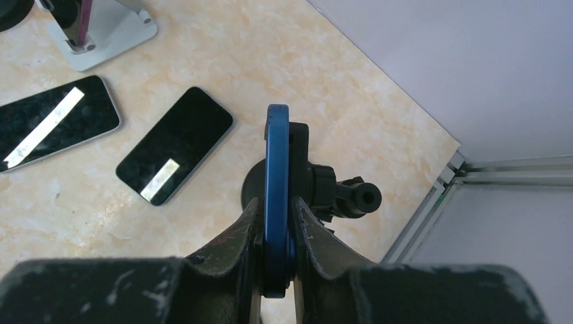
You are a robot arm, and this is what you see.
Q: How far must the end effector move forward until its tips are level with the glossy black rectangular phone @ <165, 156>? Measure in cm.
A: Approx. 15.7 centimetres
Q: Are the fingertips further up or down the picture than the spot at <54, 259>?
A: Up
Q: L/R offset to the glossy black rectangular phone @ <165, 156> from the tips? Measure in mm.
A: 144 millimetres left
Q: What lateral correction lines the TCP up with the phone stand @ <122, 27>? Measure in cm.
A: 19.6 centimetres left
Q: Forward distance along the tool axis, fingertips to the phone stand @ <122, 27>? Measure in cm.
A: Approx. 27.6 centimetres
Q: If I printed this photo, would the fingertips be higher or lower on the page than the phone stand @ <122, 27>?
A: Lower
